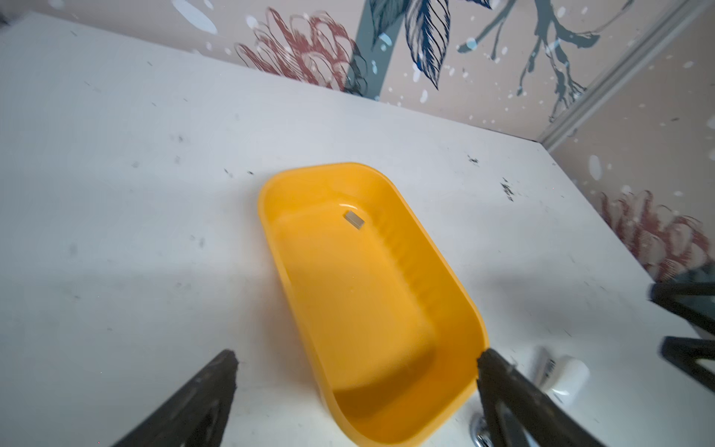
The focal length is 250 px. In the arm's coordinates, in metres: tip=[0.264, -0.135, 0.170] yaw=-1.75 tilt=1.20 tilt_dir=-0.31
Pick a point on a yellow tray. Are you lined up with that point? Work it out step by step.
Yellow tray: pixel (391, 325)
Going straight down, the gripper lands at: (293, 410)
Error right in the image ≈ 0.094 m
Error up in the image ≈ 0.074 m
Image right, in the arm's axes = (cos(yaw), sin(yaw)) = (cos(-1.75), sin(-1.75)) = (-0.178, -0.984)
Image up, in the arm's axes = (-sin(yaw), cos(yaw)) = (0.984, -0.178)
Move = error right × image right + error up × image up = 0.094 × (-0.178, -0.984) + 0.074 × (0.984, -0.178) = (0.056, -0.106) m
Target = tip + move = (0.264, -0.135) + (0.056, -0.106) = (0.320, -0.241) m
Length of the move = √(0.056² + (-0.106)²) = 0.120 m
Lined up (within 0.02 m)? 0.120 ≥ 0.02, so no
